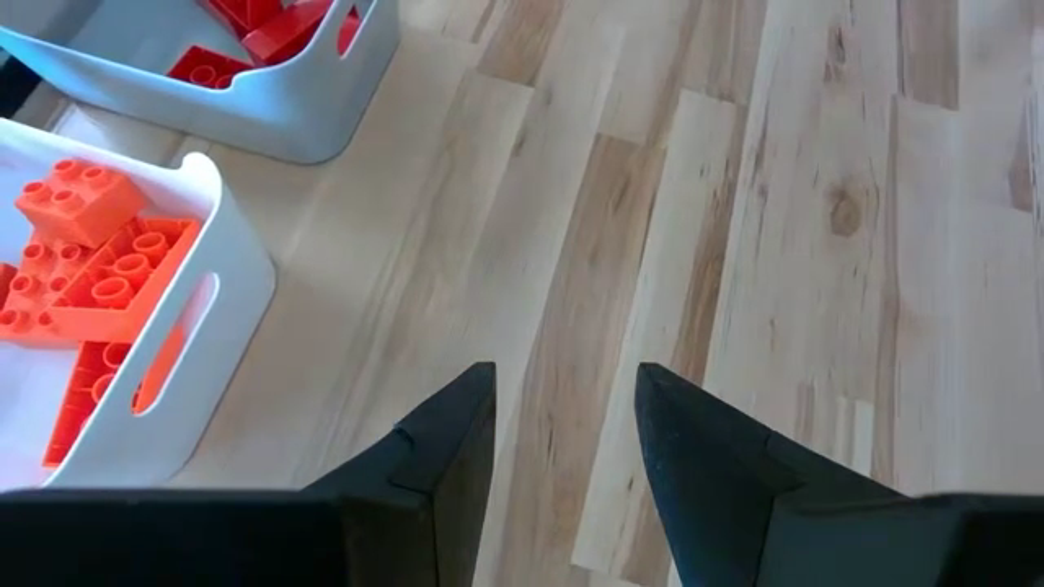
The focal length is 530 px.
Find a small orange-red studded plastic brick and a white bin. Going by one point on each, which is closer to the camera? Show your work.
Small orange-red studded plastic brick: pixel (77, 204), depth ≈ 22.4 cm
White bin: pixel (110, 46), depth ≈ 30.6 cm
Compare the depths: 22.4 < 30.6
Closer: small orange-red studded plastic brick
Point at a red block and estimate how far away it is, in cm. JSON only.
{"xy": [204, 67], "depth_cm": 28.4}
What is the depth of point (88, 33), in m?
0.308
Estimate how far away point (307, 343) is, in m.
0.260
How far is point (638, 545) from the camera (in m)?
0.239
